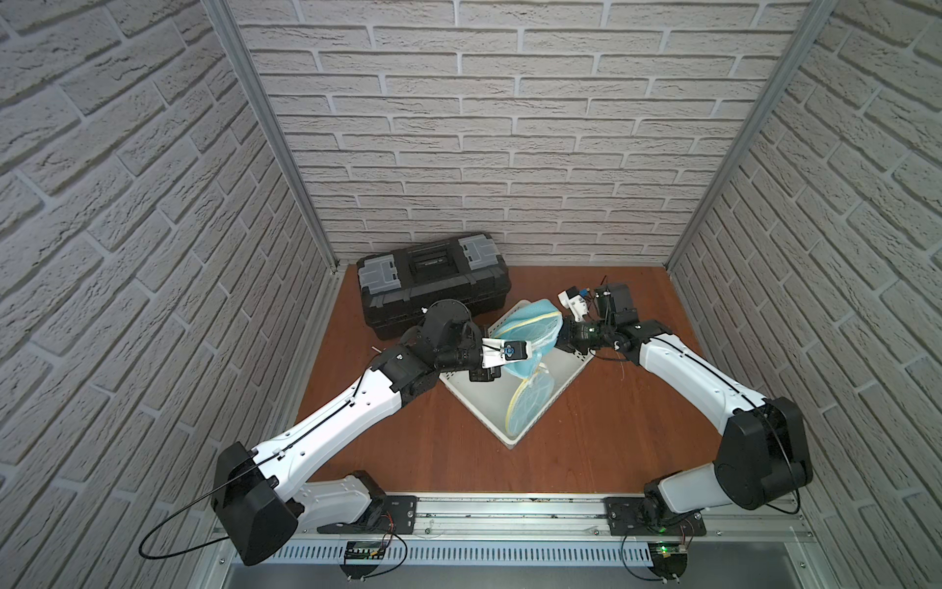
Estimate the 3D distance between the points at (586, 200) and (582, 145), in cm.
17.8
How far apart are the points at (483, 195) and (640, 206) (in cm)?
48.5
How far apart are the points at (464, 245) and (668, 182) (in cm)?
61.9
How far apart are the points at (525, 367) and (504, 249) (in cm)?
58.1
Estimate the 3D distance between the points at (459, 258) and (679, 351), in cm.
61.0
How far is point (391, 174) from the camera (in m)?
1.011
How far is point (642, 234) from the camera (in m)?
1.185
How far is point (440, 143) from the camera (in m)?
0.939
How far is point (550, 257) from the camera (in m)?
1.268
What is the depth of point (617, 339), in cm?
63.8
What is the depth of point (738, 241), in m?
0.948
